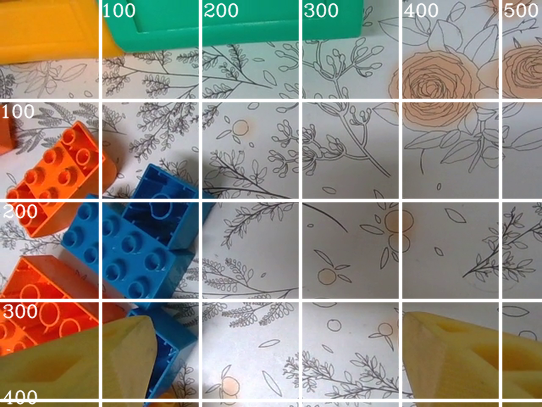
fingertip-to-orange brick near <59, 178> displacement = Left: 11.6 centimetres / up: 0.9 centimetres / forward: 9.8 centimetres.
